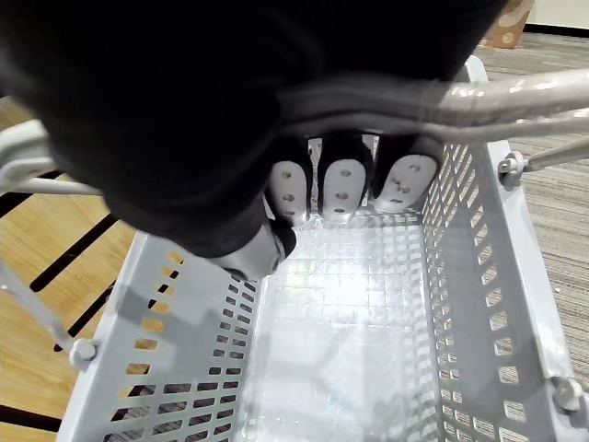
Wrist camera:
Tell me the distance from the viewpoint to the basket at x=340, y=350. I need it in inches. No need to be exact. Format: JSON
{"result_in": 13}
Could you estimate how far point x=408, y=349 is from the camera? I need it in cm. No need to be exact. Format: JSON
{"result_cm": 31}
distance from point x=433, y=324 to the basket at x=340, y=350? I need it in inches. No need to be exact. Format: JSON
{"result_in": 4}
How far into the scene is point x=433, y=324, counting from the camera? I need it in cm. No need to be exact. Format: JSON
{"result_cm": 31}
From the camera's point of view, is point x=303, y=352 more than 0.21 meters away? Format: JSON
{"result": true}
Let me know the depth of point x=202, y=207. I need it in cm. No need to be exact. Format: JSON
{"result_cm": 6}
